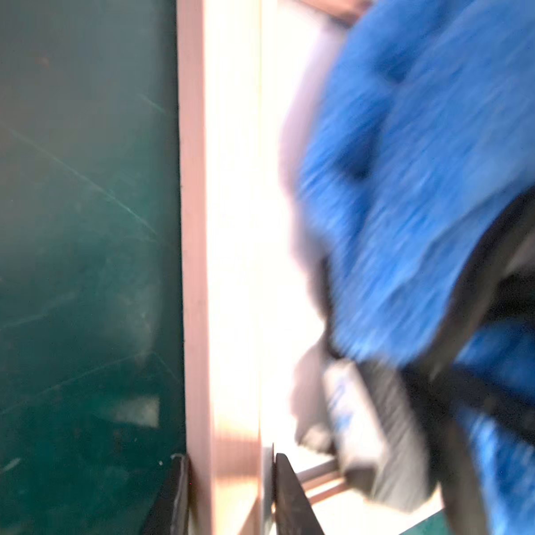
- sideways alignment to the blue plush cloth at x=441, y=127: Right by 4.8 cm.
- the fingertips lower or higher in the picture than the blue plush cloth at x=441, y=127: Lower.
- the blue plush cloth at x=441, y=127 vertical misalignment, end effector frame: Up by 8.6 cm.
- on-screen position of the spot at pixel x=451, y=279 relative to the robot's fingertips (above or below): Above.
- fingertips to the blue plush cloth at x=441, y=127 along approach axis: 1.3 cm.
